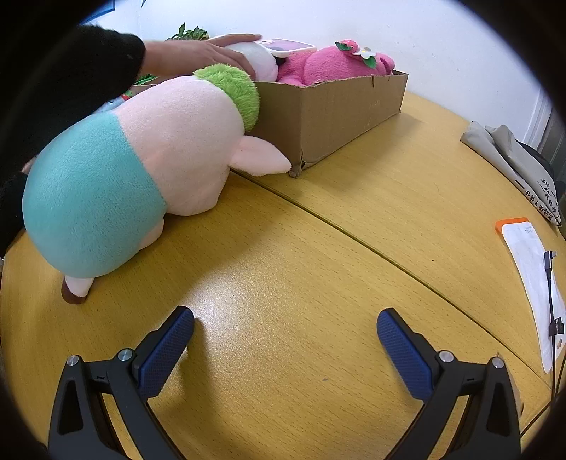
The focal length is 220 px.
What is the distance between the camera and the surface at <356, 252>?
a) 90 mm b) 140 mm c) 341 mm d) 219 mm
b
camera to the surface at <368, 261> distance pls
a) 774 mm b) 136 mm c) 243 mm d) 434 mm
b
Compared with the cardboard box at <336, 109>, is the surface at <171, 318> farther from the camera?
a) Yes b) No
b
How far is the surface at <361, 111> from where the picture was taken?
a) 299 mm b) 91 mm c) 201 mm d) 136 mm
c
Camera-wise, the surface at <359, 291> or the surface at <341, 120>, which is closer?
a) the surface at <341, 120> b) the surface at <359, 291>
b
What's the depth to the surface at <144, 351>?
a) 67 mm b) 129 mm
a
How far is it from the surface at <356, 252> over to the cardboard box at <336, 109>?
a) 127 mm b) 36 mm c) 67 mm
a
